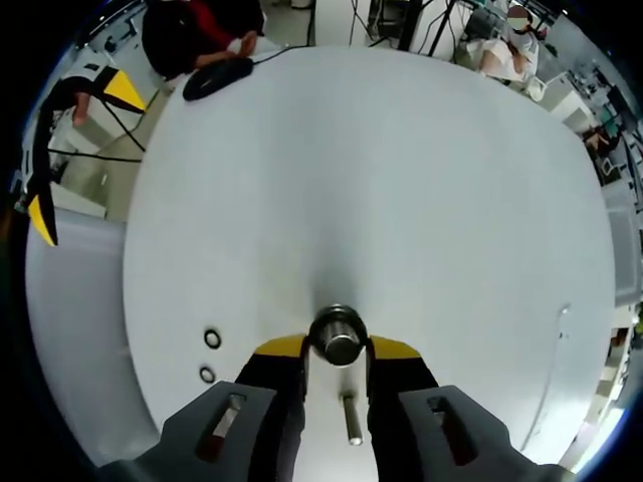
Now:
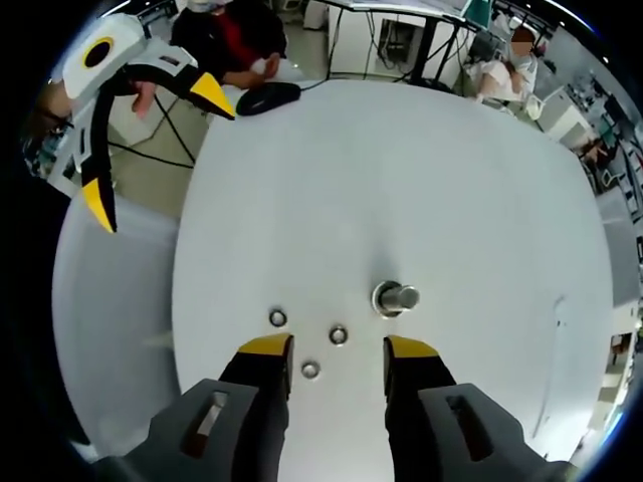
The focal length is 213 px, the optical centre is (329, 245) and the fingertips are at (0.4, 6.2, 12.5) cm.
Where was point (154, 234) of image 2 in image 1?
[102, 243]
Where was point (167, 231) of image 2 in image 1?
[114, 239]
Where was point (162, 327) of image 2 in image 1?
[122, 340]
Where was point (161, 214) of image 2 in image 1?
[108, 221]
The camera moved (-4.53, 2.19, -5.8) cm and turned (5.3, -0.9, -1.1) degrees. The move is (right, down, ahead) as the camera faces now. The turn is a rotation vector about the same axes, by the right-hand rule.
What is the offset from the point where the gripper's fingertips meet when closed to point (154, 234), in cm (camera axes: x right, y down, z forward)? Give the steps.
In image 1: (102, 243)
Lens distortion: too large to triangulate
Depth: about 21.2 cm
Right of the camera: about -23.2 cm
Down from the camera: about -1.5 cm
Offset = (right, down, depth) - fingertips = (-23.2, -1.5, 21.2) - (0.4, 6.2, 12.5) = (-23.6, -7.7, 8.7) cm
Would the fingertips close on that exact spot? no
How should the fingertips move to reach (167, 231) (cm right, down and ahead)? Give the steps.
In image 1: (114, 239)
Lens distortion: too large to triangulate
Depth: about 22.8 cm
Right of the camera: about -22.0 cm
Down from the camera: about -2.0 cm
Offset = (right, down, depth) - fingertips = (-22.0, -2.0, 22.8) - (0.4, 6.2, 12.5) = (-22.4, -8.2, 10.3) cm
Would the fingertips close on that exact spot? no
